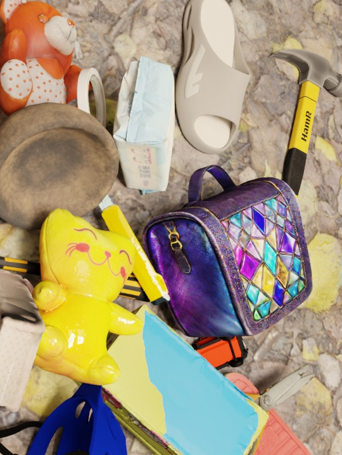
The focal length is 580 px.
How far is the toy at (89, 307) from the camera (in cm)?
67.0
